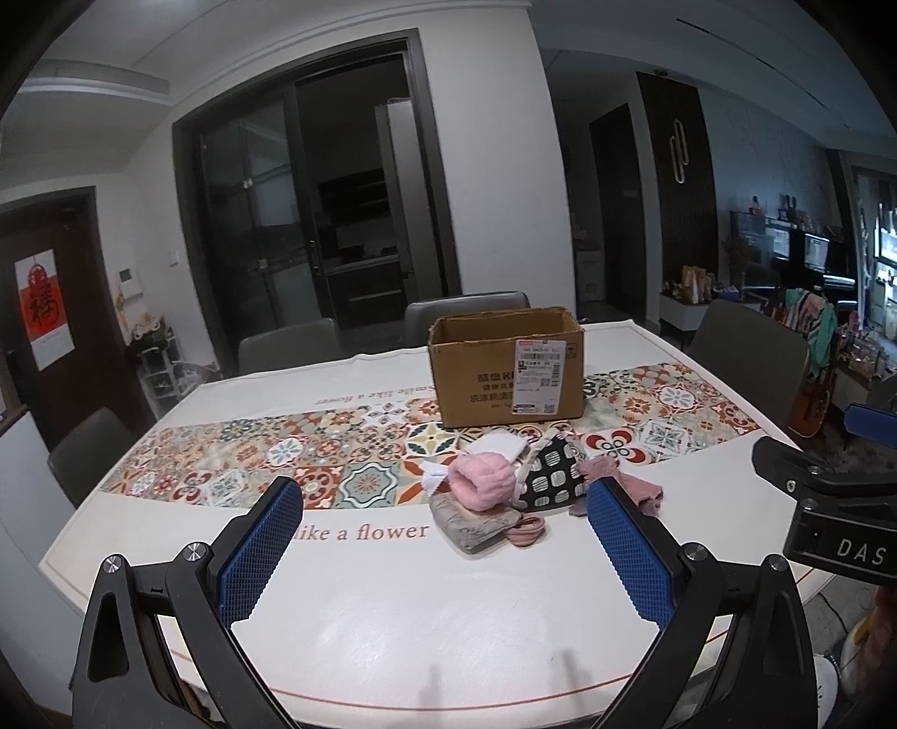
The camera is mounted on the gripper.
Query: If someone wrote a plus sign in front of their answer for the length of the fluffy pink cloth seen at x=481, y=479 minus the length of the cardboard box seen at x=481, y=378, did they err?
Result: yes
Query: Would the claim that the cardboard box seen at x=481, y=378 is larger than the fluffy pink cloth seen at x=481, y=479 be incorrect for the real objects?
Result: no
